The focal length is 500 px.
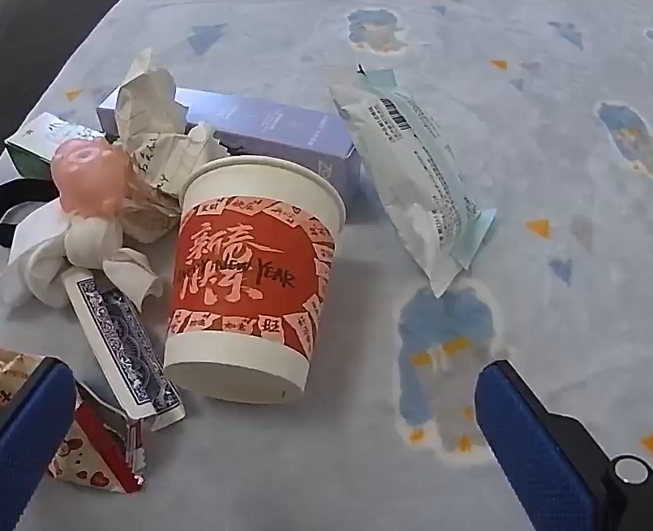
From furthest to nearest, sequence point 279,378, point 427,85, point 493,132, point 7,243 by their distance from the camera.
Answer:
point 427,85, point 493,132, point 7,243, point 279,378

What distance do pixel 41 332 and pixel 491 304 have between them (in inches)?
8.64

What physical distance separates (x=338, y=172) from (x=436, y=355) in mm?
96

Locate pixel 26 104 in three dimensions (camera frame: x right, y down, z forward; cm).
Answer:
(-41.9, -22.1, 58.0)

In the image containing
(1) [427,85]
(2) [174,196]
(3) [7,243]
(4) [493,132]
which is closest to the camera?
(2) [174,196]

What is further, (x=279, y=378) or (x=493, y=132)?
(x=493, y=132)

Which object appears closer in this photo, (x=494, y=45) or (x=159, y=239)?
(x=159, y=239)

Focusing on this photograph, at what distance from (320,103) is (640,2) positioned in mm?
508

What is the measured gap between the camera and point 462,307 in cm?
23.1

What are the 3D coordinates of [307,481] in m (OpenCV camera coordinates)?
(-0.006, 0.085, 0.182)

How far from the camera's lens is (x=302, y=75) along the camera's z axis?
34.4cm

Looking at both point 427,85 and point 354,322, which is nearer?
point 354,322

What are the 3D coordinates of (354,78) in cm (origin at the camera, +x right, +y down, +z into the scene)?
(1.4, -8.8, 22.5)

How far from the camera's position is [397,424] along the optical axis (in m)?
0.197

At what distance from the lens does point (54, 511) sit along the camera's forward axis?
0.165m

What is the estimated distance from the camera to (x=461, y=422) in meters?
0.197

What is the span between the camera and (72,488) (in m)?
0.172

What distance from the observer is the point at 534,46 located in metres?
0.383

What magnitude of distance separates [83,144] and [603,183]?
0.304 metres

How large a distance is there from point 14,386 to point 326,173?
17.3 centimetres

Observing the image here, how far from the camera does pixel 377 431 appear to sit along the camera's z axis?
195 millimetres

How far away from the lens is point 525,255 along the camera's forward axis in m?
0.249

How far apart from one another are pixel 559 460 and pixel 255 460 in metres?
0.137
